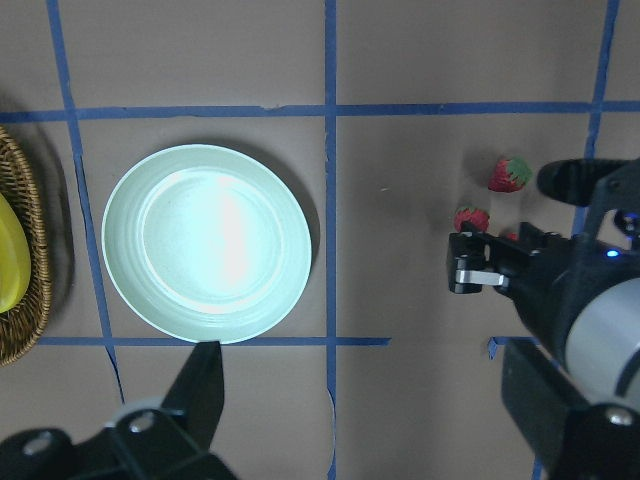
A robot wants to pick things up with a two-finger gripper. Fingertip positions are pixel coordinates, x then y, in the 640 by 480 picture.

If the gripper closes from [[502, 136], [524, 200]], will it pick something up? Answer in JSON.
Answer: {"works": true}

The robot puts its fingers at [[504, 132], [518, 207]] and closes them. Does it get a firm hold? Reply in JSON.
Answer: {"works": true}

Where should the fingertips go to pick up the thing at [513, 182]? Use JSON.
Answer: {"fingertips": [[500, 147], [510, 197]]}

